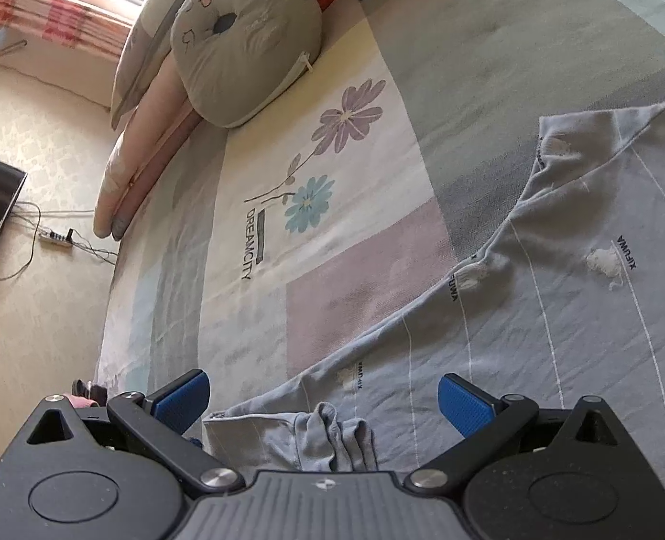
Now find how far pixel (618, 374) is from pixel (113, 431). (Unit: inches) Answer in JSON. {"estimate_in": 8.0}
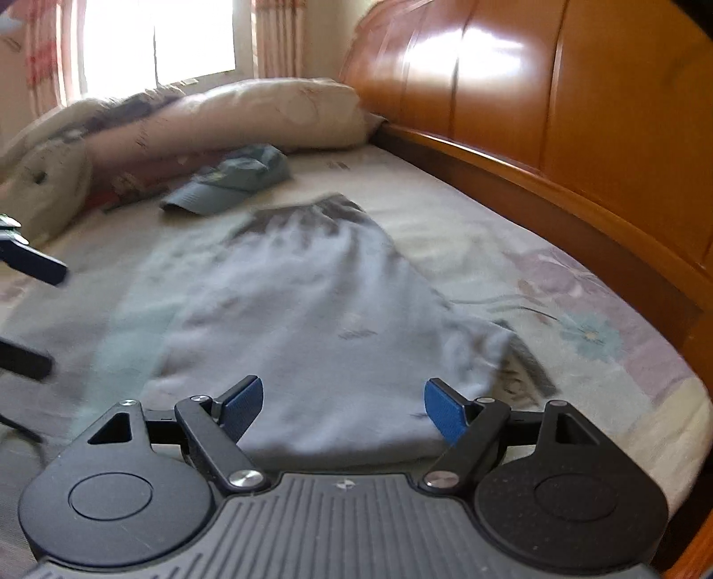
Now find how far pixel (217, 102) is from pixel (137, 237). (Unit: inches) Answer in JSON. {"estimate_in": 19.6}
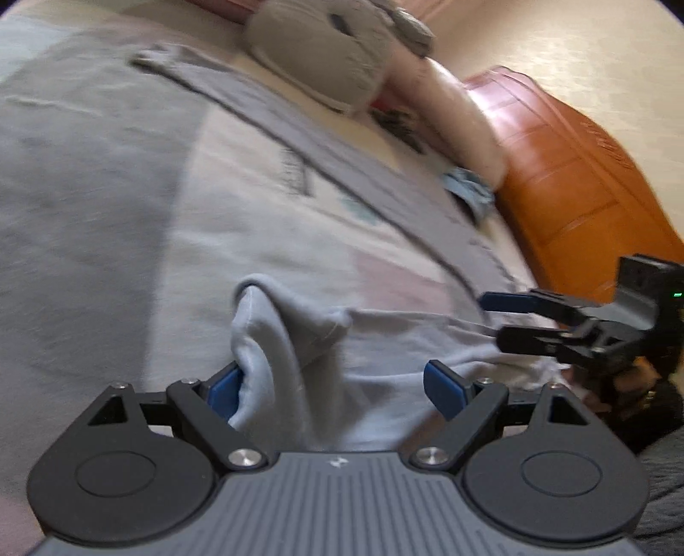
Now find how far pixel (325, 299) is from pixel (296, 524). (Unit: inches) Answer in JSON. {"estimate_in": 8.4}
